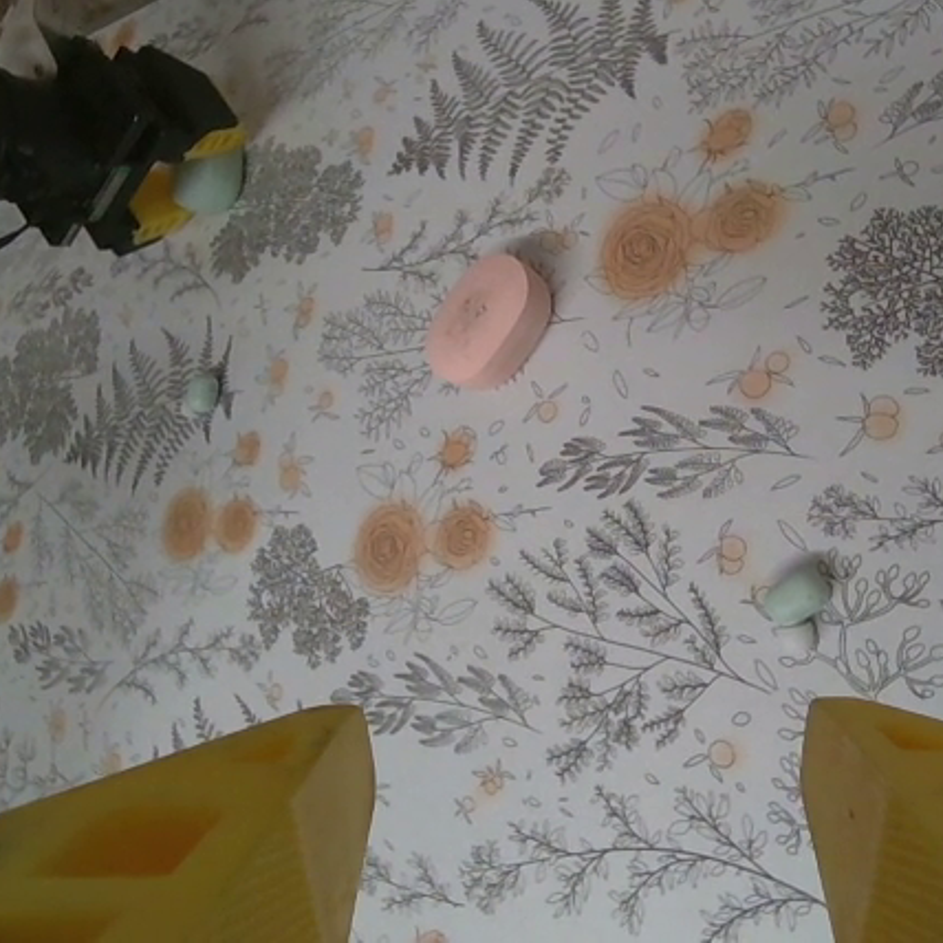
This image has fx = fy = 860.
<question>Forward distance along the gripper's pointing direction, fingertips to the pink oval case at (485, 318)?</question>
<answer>268 millimeters</answer>
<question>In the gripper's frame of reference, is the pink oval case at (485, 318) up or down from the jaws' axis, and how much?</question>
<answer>42 millimeters down</answer>
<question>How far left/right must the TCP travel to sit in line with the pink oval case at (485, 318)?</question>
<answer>36 millimeters to the left</answer>
